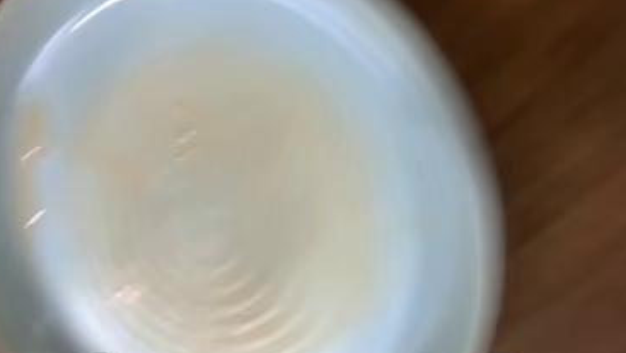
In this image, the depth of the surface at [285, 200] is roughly 0.168 m.
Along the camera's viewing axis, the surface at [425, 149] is 0.149 m out.
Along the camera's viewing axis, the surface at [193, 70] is 0.168 m out.
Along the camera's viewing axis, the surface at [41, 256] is 0.199 m out.
